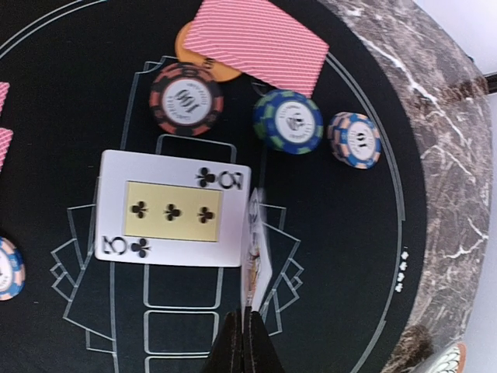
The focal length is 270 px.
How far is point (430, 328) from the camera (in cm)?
25.1
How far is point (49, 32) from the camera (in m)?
0.120
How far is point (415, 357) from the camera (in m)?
0.244
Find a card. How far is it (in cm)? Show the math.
Location: (169, 210)
Opposite edges: (165, 264), (177, 158)
Apparent size = √((177 - 165)² + (264 - 158)²) = 107 px
True size ≈ 6.2 cm
Depth = focal length · true size / apparent size = 270 · 6.2 / 107 = 15.6 cm
